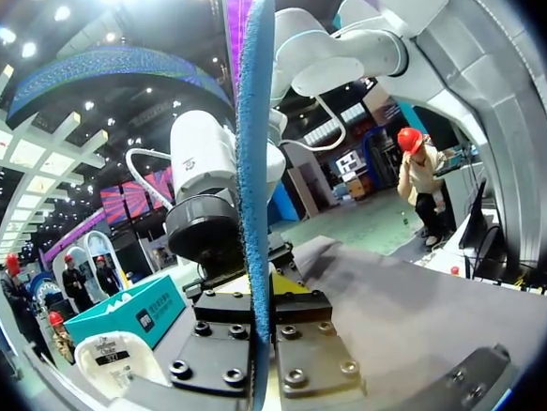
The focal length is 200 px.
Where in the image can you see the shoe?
(120, 365)

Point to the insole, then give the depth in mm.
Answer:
[254,155], 61 mm

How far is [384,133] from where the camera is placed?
177.29 inches

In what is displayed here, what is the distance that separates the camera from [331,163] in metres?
6.25

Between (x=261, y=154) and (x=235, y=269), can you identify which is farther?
(x=235, y=269)

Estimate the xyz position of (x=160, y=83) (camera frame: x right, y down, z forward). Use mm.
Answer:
(-2688, -2904, 3508)

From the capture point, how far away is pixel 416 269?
271 millimetres

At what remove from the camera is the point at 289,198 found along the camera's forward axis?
636.2 centimetres

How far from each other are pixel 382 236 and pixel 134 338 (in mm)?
2644

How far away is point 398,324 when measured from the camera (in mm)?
186

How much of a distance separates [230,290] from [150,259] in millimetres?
7774

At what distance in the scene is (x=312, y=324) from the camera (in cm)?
7.0

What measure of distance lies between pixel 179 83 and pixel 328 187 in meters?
5.30

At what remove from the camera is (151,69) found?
112.91 inches

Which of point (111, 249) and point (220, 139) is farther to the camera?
point (111, 249)

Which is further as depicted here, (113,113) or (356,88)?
(356,88)

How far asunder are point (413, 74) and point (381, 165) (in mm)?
5275

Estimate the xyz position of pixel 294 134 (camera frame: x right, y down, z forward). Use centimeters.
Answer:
(74.4, -254.4, 681.5)

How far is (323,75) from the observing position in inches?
11.18
